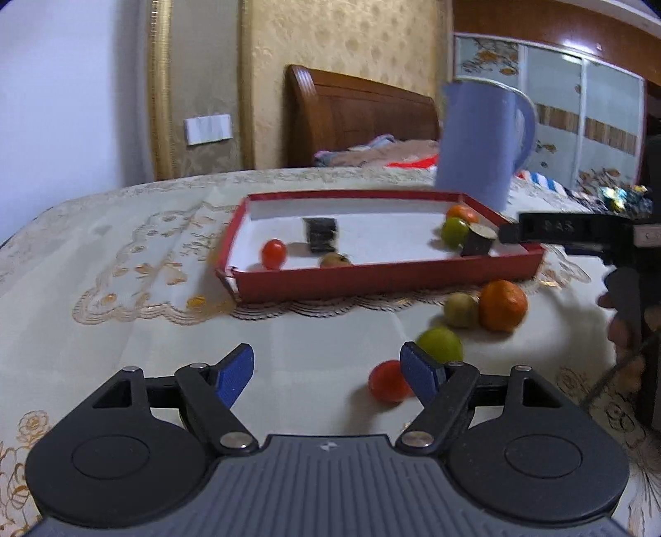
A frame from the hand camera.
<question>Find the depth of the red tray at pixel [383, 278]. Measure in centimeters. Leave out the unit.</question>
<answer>25.0</answer>
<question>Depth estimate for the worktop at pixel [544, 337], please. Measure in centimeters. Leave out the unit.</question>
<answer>21.0</answer>
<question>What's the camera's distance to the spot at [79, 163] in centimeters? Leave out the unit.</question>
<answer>65.7</answer>
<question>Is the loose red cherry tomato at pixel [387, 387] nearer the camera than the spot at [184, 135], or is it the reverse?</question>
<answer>loose red cherry tomato at pixel [387, 387]</answer>
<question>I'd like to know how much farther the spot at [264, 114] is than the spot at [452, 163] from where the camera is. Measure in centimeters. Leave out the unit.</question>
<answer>63.7</answer>
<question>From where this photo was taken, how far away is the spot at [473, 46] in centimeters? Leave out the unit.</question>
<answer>264.5</answer>
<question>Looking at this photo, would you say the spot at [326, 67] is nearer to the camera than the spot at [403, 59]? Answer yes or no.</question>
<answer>yes</answer>
